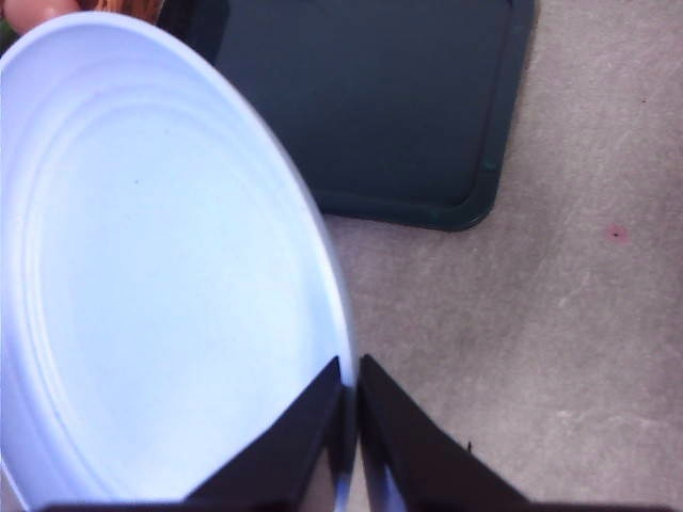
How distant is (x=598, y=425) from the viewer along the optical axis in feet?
0.768

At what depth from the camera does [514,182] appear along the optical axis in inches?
10.81

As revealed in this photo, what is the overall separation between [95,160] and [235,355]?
0.275 ft

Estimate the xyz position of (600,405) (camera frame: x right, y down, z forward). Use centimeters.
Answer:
(12.2, 7.4, 23.6)

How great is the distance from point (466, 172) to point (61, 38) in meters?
0.209

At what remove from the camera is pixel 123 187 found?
16.5 centimetres

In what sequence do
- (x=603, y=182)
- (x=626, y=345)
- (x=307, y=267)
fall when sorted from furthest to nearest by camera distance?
1. (x=603, y=182)
2. (x=626, y=345)
3. (x=307, y=267)

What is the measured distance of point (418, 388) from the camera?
262mm

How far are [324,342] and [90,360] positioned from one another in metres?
0.114

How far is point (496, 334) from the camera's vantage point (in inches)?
10.13

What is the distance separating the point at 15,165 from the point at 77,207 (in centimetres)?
2.7

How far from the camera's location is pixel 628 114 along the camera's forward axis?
266 mm

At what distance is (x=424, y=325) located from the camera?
0.269 metres

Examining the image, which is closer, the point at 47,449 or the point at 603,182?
the point at 47,449

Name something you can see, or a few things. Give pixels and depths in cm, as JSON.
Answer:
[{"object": "plate", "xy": [161, 268], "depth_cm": 16.5}]

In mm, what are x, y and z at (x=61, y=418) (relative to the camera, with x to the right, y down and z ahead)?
(-117, 67, 195)

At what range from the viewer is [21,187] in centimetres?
18.3

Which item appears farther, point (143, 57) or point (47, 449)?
point (47, 449)
